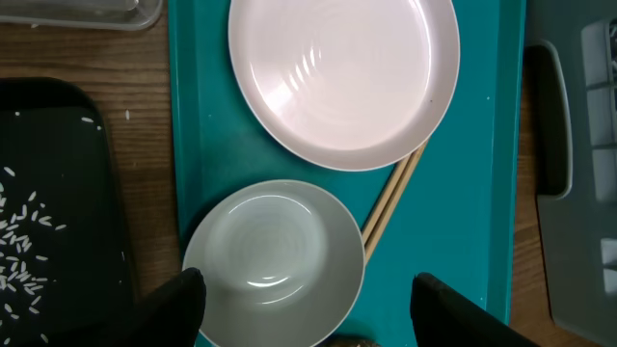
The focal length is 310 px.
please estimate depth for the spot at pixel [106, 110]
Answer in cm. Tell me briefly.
Its depth is about 20.5 cm.

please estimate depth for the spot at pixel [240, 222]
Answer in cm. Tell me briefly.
Its depth is about 23.2 cm.

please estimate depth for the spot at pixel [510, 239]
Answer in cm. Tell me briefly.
Its depth is about 30.5 cm.

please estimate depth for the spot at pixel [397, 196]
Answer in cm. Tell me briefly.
Its depth is about 26.8 cm.

